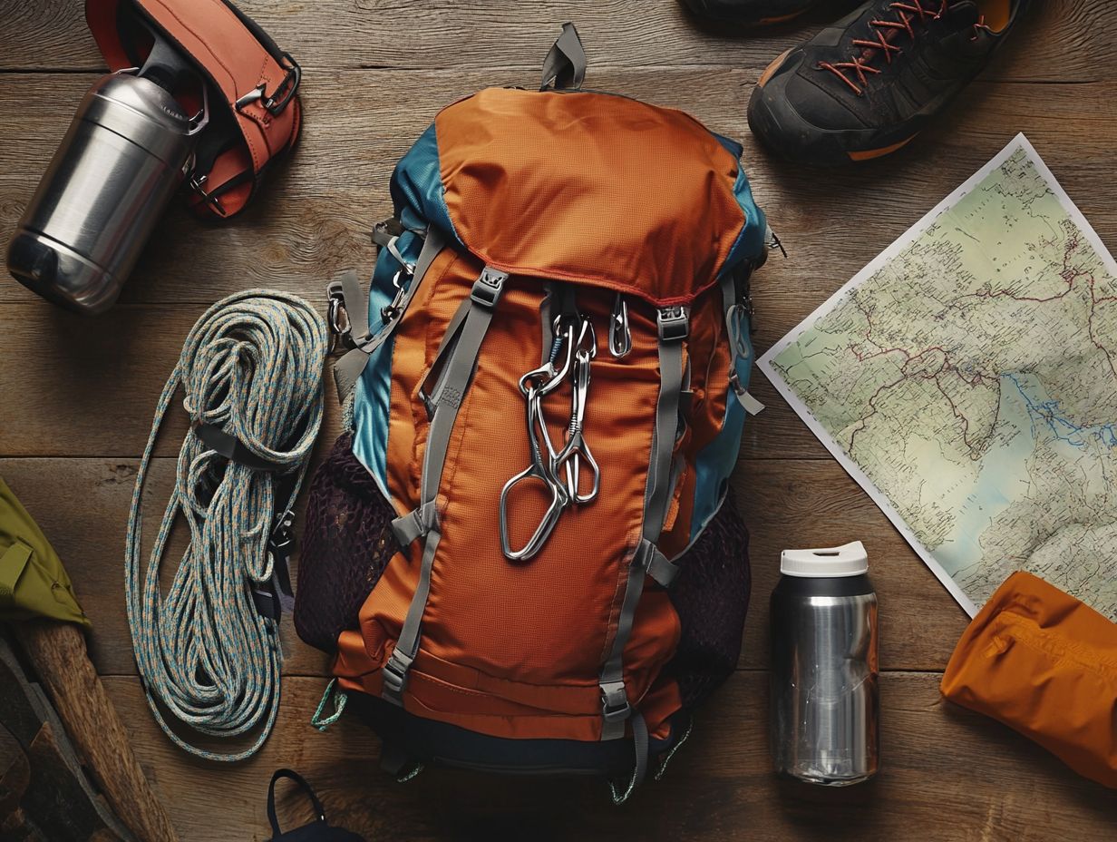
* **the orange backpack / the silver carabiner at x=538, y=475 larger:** The orange backpack.
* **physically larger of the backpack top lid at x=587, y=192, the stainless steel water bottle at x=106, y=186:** The backpack top lid.
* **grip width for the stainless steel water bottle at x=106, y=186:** 10.0 centimeters.
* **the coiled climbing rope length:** 40.3 centimeters.
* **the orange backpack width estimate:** 30.0 centimeters.
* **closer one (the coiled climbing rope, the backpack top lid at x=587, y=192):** The backpack top lid.
